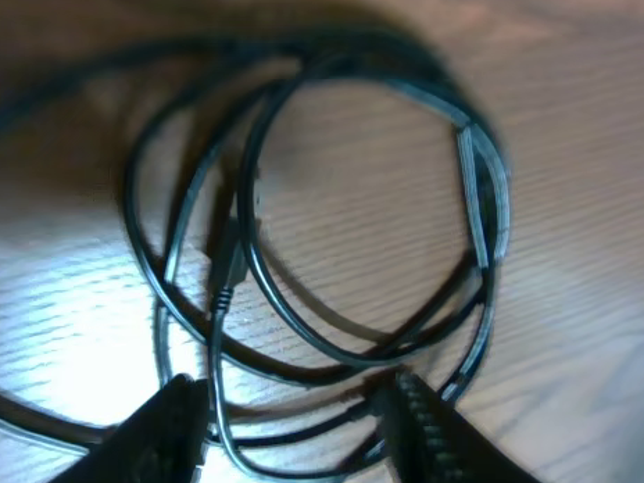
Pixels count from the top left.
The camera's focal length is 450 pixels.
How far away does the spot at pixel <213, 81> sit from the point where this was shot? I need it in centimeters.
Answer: ~12.6 centimeters
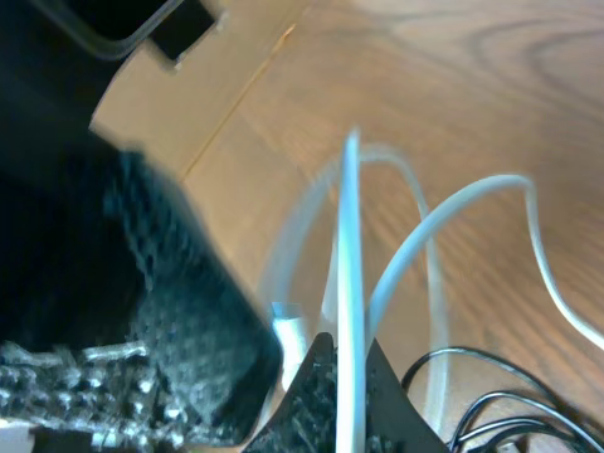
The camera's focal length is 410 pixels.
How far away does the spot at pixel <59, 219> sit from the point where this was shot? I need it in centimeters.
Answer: ~9.7 centimeters
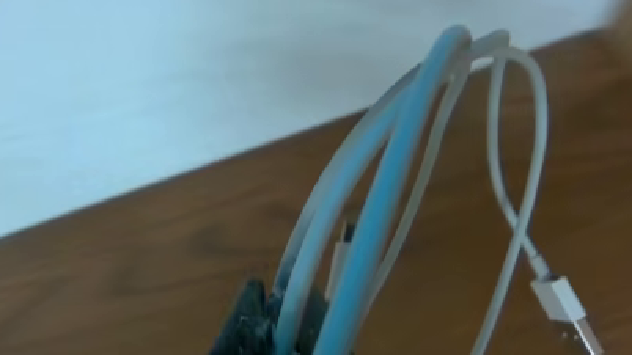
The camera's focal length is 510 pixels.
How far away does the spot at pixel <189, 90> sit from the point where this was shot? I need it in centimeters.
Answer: ~42.5 centimeters
